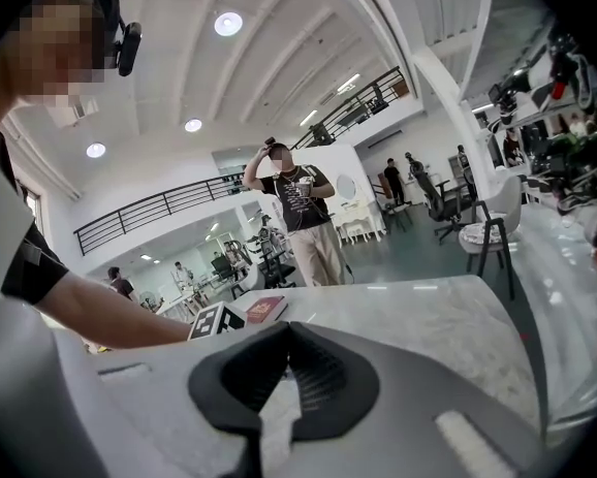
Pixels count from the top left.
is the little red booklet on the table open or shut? it's shut.
Can you tell how far the red book at (265,309) is from the camera? Report lengths in centimetres. Just the number. 60
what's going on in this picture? a gripper camera looks across a pale table in a big white workshop-like room, with someone reaching in from the left and another person standing behind the table with one hand raised to their head.
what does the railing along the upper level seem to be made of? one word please metal
I want the depth gap: how far behind pixel (274,190) is pixel (262,287)? Report lengths in centimetres. Just the number. 22
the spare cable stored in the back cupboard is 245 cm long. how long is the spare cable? 245 cm long
